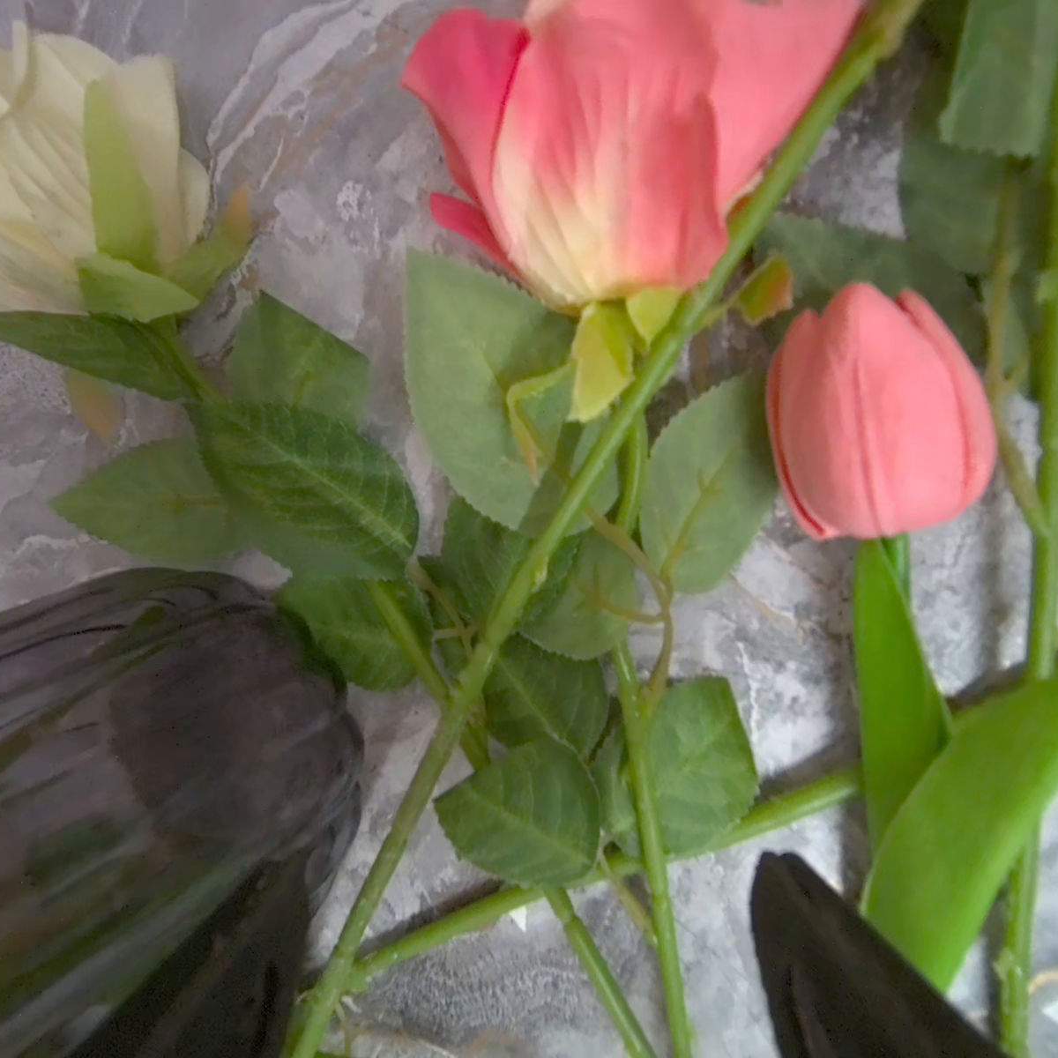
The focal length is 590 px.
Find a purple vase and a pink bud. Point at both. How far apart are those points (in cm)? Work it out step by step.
Purple vase: pixel (16, 778), depth ≈ 8.9 cm
Pink bud: pixel (880, 412), depth ≈ 10.0 cm
Difference across the image ≈ 14.7 cm
Depth difference = 10.0 - 8.9 = 1.1 cm
Distance = √(difference across the image² + depth difference²) = √(14.7² + 1.1²) = 14.7 cm
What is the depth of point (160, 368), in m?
0.141
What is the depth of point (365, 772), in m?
0.166
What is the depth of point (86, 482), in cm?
15.6
